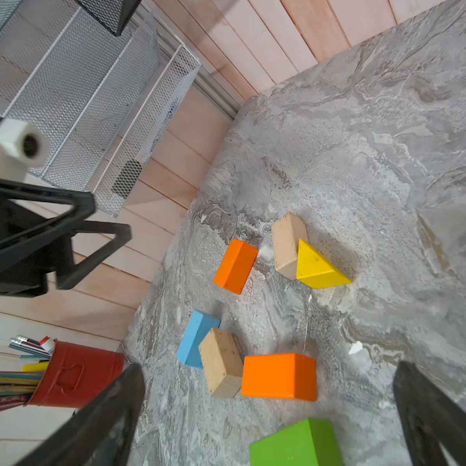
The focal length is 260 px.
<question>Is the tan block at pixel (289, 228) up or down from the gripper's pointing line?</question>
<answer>down</answer>
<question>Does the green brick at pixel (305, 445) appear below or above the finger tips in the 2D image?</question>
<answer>below</answer>
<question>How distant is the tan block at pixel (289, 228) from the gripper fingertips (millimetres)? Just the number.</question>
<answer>185</answer>
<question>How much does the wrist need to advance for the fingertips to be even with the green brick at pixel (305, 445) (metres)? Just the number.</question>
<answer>0.031</answer>
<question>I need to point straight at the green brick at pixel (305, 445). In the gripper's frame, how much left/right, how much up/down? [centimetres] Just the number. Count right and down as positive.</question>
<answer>[2.2, 10.7]</answer>
